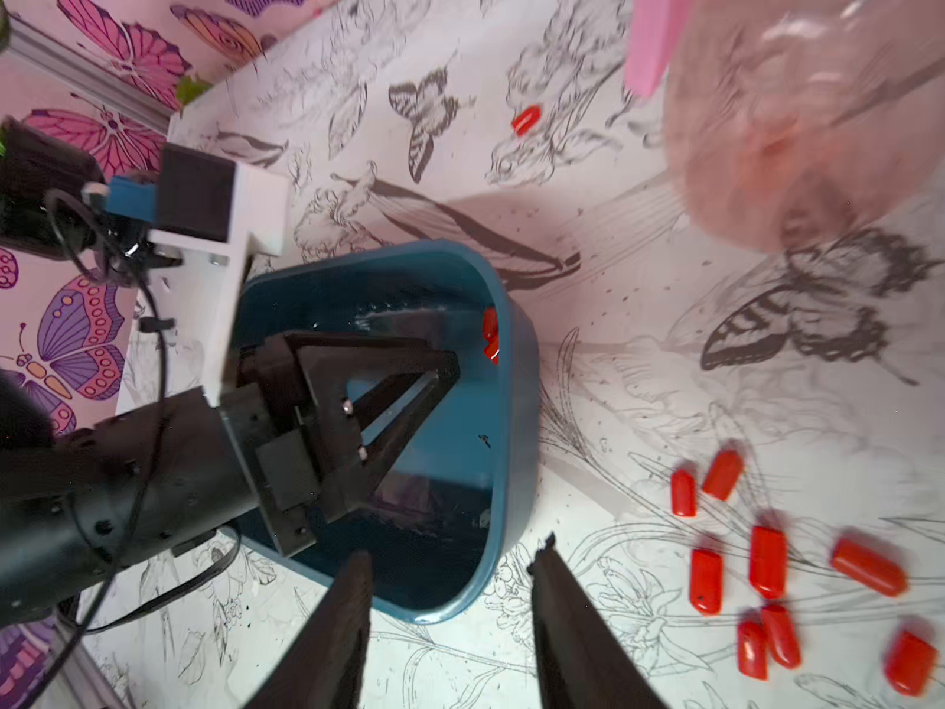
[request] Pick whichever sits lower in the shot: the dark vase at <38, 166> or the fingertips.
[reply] The fingertips.
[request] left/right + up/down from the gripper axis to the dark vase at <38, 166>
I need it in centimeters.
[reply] 30.5 cm to the left / 6.8 cm up.
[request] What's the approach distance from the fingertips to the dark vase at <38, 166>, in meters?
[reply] 0.250 m.
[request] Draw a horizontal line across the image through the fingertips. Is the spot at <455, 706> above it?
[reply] No.
